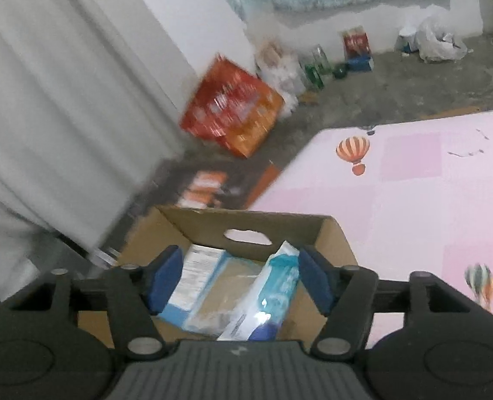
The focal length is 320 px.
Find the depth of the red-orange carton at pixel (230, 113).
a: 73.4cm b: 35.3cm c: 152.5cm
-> c
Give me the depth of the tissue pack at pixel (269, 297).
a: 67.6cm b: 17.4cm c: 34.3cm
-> c
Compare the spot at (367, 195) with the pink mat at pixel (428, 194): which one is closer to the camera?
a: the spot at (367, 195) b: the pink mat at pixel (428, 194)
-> b
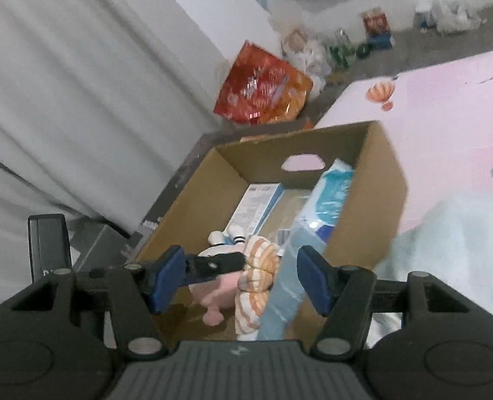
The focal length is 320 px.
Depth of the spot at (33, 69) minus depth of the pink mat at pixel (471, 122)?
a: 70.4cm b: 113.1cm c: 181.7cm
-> a
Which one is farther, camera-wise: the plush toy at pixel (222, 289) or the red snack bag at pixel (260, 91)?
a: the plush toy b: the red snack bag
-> b
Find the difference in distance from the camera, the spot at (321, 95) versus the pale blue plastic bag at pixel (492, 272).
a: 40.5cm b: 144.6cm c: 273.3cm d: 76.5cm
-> b
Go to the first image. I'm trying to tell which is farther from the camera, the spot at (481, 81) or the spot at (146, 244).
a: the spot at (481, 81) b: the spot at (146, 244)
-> a
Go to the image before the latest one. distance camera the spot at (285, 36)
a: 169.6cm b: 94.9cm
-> a
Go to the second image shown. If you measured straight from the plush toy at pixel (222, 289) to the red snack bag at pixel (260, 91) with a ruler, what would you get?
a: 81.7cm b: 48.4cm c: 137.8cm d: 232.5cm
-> c
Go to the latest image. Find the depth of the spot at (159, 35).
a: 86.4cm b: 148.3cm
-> b
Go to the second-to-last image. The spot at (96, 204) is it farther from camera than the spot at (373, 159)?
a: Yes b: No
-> a
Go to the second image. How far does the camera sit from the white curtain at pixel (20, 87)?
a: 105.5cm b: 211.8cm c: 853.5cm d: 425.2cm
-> a
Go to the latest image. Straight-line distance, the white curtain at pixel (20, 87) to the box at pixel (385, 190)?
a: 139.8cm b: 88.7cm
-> a
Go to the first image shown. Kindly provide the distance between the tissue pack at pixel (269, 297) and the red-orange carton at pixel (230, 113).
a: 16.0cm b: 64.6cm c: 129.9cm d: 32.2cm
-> c
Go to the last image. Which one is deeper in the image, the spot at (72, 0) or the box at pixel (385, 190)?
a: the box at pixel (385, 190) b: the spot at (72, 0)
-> b
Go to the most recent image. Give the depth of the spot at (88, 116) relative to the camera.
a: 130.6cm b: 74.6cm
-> a
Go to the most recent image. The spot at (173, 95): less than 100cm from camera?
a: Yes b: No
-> b
